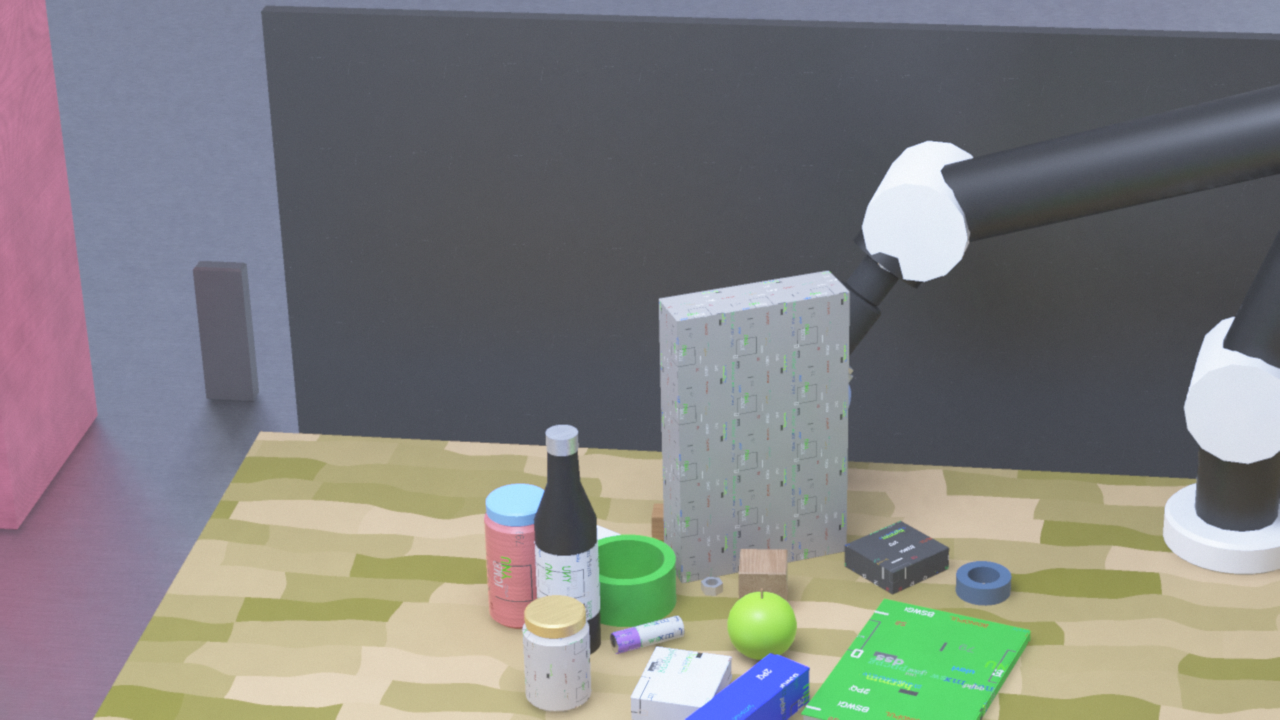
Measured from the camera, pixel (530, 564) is 2.62 meters away.
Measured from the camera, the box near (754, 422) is 2.67 meters away.
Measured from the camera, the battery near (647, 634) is 2.61 meters away.
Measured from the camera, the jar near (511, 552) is 2.61 meters away.
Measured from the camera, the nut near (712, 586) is 2.70 meters away.
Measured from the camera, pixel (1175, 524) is 2.74 meters away.
